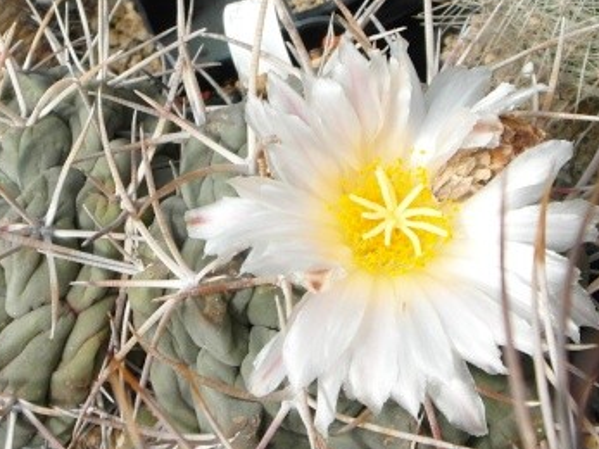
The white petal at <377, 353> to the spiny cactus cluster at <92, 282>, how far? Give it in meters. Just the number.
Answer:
0.052
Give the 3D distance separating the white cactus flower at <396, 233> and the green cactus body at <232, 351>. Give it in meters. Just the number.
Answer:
0.030
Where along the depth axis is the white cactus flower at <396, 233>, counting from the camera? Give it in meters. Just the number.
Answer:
0.201
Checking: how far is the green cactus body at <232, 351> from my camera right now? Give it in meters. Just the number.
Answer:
0.208
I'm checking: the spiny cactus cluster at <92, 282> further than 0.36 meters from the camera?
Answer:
Nope
